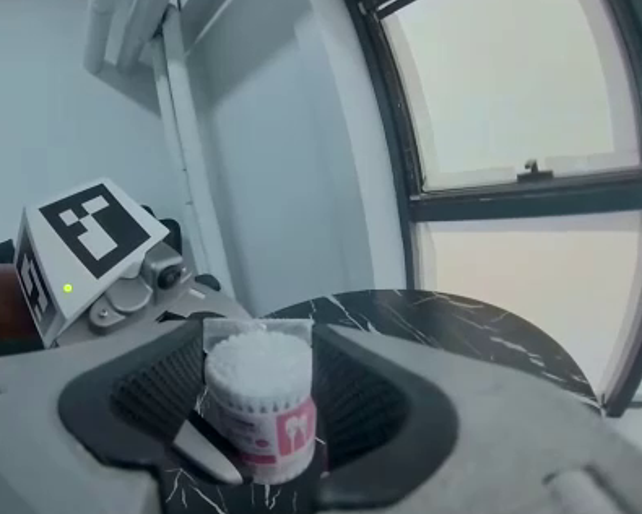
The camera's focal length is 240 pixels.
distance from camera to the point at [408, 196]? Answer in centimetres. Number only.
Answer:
89.2
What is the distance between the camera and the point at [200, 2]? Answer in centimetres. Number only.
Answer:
63.8
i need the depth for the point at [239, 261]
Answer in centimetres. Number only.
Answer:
125.5
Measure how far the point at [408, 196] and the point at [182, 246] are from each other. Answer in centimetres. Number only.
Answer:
111.2
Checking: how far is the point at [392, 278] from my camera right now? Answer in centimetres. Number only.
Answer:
89.2
